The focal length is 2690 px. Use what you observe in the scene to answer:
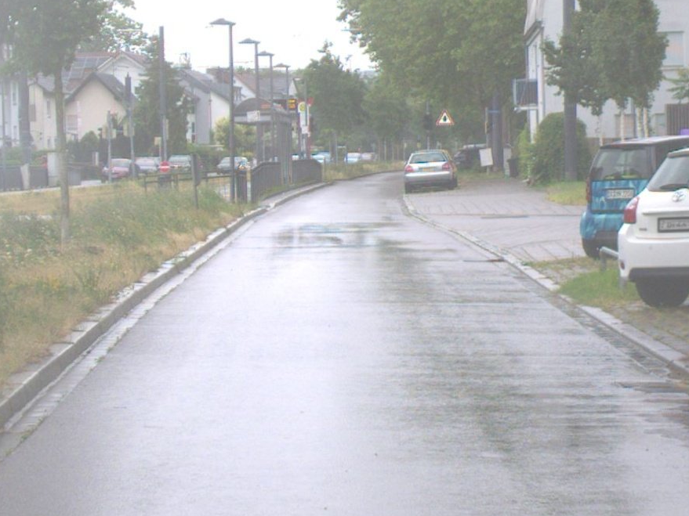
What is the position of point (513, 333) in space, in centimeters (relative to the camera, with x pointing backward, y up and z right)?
(-2225, -62, 139)

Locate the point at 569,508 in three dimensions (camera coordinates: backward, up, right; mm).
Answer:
(-11364, -1048, 948)

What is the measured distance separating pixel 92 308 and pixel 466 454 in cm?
910

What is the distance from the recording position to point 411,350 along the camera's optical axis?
66.5ft

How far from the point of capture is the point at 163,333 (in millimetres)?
21868

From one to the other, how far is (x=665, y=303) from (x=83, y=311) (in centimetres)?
623

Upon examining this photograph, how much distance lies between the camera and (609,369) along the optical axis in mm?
18790

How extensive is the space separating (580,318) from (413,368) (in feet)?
17.9

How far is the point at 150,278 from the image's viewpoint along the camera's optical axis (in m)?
27.5

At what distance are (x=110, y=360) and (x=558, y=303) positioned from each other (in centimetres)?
792

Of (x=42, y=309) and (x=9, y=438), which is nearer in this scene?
(x=9, y=438)

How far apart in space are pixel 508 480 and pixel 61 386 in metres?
5.16

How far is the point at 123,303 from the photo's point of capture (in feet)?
78.5

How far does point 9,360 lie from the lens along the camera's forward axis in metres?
17.2

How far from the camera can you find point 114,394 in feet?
55.5

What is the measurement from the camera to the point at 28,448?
13879 millimetres

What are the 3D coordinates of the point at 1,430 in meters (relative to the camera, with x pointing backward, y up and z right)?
(-13.75, -0.88, -1.76)

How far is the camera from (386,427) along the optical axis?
1519 cm

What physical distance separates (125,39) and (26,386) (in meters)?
15.7
